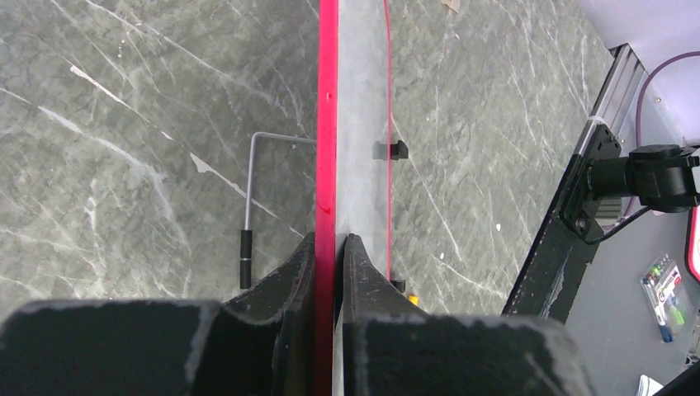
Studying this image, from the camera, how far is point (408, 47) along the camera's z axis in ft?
1.432

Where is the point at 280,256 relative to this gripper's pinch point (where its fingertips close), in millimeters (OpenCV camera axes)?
(-62, 38, 206)

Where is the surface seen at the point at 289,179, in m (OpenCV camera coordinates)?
(-0.061, -0.021, 0.363)

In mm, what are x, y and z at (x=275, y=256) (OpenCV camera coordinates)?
(-73, 55, 353)

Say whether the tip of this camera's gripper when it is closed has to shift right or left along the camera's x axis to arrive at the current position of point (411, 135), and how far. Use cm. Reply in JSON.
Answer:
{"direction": "right", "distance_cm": 8.2}

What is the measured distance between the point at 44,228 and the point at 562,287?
63.4cm

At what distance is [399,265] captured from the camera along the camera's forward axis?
1.370 feet

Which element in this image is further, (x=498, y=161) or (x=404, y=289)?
(x=498, y=161)

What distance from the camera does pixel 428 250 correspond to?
437 millimetres

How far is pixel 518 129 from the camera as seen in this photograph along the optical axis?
519mm

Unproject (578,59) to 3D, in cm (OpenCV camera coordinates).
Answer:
(38.7, -23.7, 59.5)

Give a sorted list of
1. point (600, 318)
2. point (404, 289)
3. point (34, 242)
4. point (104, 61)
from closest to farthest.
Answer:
point (34, 242)
point (104, 61)
point (404, 289)
point (600, 318)

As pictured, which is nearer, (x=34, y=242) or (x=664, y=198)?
(x=34, y=242)

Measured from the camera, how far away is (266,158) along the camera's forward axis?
35.3 centimetres

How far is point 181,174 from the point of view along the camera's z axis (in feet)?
1.045

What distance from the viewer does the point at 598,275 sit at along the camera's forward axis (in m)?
0.586

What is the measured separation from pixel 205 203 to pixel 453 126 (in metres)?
0.316

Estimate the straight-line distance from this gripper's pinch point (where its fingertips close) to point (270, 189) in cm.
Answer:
21.9

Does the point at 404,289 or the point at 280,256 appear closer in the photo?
the point at 280,256

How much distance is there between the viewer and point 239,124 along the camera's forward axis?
0.343m

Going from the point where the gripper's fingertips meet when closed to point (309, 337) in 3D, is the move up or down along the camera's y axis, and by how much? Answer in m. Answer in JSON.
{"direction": "down", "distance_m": 0.025}

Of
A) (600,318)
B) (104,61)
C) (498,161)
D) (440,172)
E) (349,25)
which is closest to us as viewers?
(349,25)

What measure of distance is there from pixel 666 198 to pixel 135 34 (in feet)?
2.113

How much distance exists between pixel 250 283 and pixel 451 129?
1.013ft

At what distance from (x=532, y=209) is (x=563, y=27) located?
313mm

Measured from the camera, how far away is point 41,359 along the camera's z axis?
0.032 m

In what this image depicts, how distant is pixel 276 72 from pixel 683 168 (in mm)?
511
